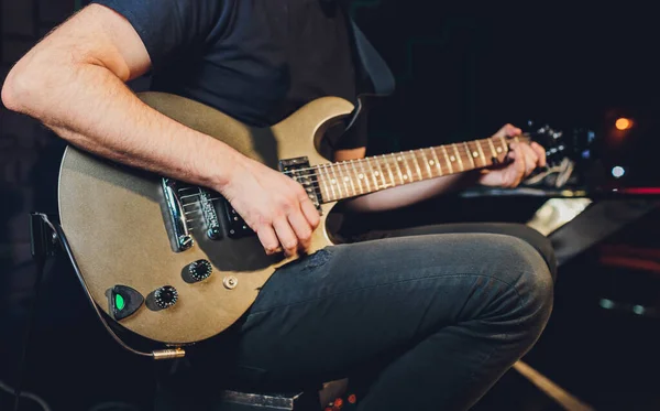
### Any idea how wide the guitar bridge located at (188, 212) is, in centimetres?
Around 9 cm across.

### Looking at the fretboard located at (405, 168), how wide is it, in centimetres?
Probably around 5 cm.

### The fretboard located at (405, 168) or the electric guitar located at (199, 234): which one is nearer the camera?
The electric guitar.

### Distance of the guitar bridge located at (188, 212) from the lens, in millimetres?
Around 926 mm.

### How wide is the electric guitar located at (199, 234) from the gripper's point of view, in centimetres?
Somewhere near 29 cm.

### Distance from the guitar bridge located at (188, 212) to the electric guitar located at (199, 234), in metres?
Around 0.03 m, point to point.

